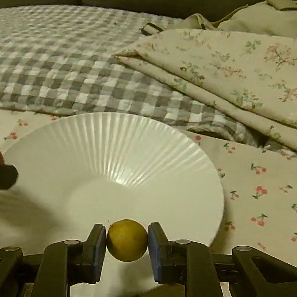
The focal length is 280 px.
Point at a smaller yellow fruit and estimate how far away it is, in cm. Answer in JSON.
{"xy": [127, 239], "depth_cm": 12.9}
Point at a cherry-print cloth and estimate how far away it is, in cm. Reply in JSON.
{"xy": [276, 189], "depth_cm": 26.0}
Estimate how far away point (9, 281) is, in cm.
7.1
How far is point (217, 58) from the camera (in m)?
0.407
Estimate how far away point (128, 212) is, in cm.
25.5
